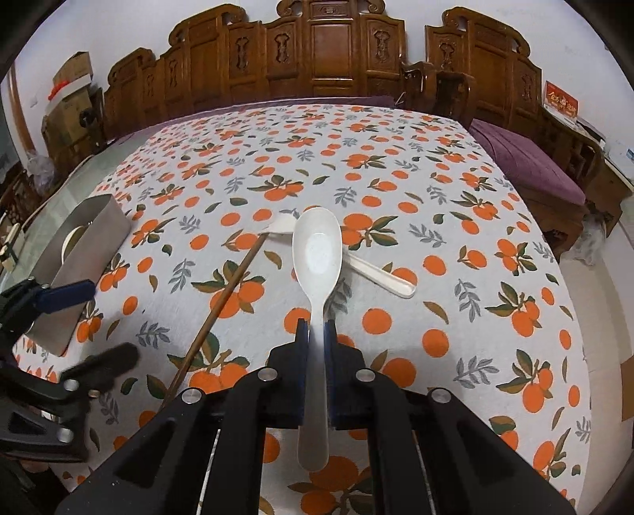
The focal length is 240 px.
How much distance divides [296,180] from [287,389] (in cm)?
25.0

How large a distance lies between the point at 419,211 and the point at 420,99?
1.676 ft

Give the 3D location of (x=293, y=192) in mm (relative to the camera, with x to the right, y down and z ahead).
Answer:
(-24, -84, 263)

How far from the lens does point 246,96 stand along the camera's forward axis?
101.5 centimetres

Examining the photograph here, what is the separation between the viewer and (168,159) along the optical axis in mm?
382

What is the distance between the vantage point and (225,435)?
50 millimetres

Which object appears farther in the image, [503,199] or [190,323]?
[503,199]

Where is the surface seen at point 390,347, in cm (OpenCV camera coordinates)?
(5.0, 5.3, 15.2)

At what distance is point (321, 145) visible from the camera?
1.117 ft

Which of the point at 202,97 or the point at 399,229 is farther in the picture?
the point at 202,97

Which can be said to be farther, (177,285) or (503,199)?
(503,199)

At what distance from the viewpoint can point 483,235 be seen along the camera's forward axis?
21.0 cm

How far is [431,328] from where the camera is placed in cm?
15.7

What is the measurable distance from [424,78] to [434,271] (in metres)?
0.597

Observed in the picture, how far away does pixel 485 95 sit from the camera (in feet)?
2.479

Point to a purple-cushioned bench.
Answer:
(531, 166)

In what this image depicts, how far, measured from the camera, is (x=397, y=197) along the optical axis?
25.0 centimetres

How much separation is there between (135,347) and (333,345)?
17.1 centimetres

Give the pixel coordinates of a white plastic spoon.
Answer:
[318,254]
